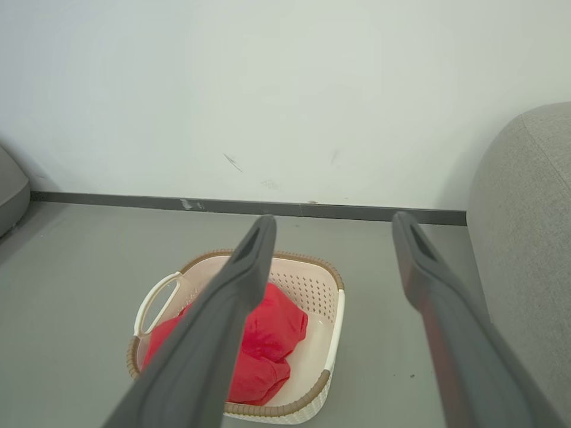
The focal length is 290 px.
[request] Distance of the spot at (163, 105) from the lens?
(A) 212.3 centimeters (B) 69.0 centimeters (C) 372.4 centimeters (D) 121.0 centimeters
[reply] (B)
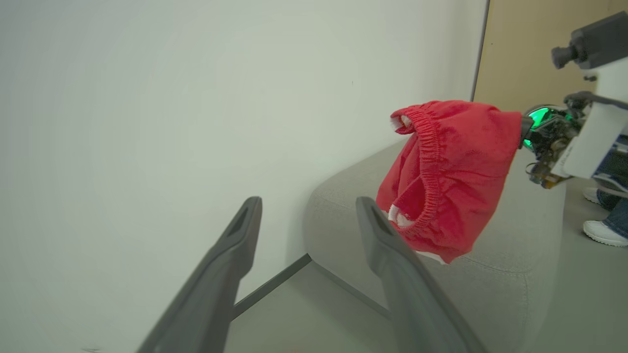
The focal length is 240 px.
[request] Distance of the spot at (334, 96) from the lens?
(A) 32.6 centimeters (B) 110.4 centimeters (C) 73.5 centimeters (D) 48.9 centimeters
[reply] (C)
